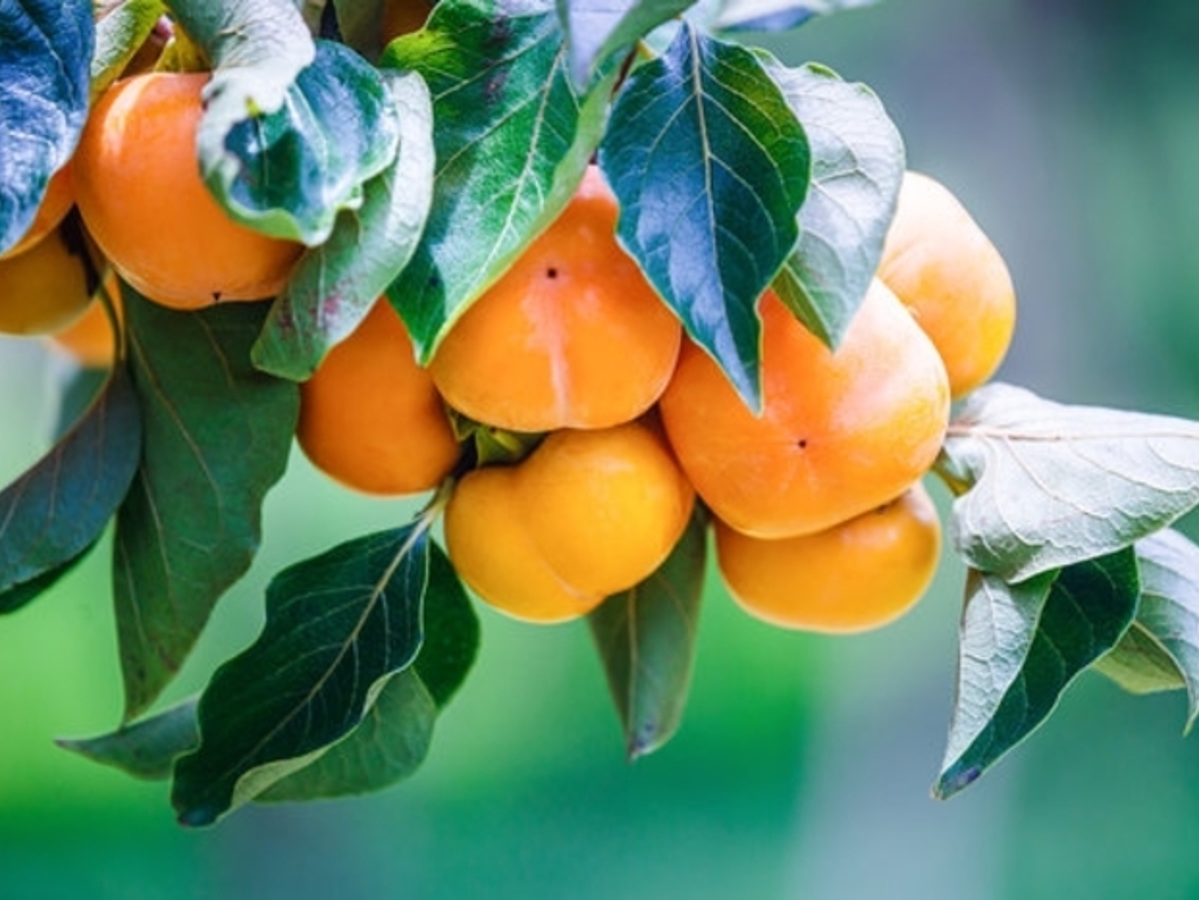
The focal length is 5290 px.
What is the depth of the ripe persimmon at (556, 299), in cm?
127.2
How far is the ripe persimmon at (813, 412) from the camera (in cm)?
129.3
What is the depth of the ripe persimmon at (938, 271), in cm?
133.7
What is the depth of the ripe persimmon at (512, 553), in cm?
132.3
